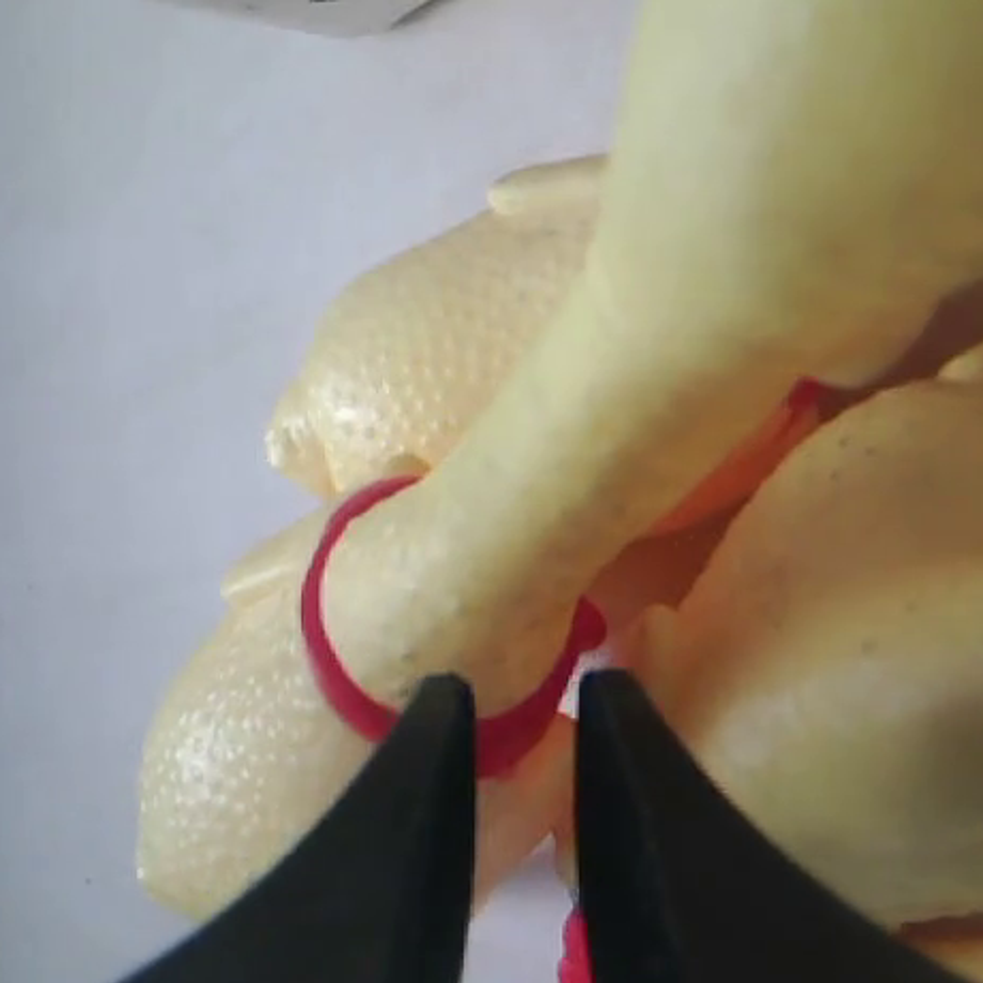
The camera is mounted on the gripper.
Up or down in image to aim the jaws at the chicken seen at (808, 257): up
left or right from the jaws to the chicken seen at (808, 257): right
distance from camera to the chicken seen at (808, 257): 8.1 cm
